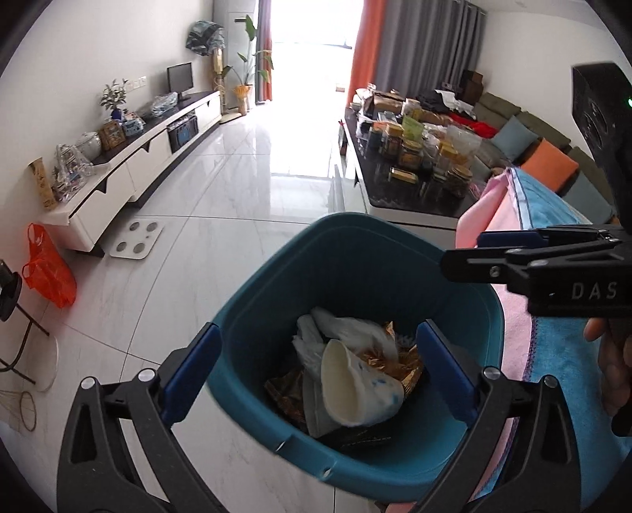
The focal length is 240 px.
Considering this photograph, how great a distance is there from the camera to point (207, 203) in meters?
1.269

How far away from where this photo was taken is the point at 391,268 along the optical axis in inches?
8.17

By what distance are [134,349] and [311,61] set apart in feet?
12.098

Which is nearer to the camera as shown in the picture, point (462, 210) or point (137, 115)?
point (462, 210)

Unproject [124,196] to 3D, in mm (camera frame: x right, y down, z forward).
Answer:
(-1116, -334, 1038)

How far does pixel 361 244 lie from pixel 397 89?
3533mm

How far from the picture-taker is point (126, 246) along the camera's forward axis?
980mm

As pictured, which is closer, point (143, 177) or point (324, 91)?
point (143, 177)

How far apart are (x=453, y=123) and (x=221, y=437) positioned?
8.522ft

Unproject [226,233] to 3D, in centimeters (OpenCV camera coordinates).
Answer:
(-44.4, -10.5, 111.6)

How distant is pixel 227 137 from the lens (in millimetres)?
1990

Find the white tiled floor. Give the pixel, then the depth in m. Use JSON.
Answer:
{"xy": [245, 205], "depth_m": 1.277}

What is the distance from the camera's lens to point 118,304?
0.761 meters

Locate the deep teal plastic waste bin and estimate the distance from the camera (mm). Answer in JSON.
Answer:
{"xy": [356, 253], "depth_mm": 205}

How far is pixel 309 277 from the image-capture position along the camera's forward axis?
19.2cm

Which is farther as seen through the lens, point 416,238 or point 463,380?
point 416,238

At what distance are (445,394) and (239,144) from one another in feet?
7.198

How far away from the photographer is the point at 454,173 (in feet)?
2.549

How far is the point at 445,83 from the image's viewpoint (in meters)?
2.387
